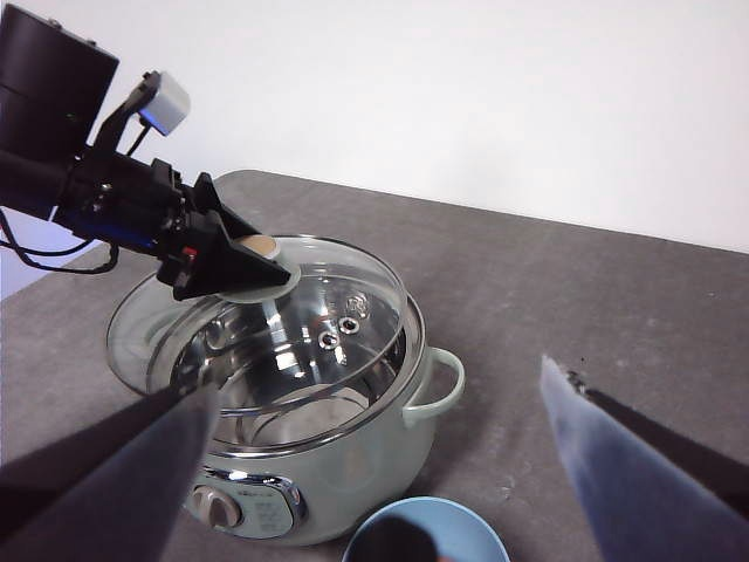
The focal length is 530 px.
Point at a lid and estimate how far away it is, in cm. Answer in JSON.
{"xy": [284, 345], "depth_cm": 52.7}
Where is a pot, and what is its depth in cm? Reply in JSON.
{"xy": [321, 362], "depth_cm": 53.4}
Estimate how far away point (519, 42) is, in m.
0.709
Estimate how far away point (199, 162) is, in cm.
116.6
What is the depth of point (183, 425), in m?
0.108
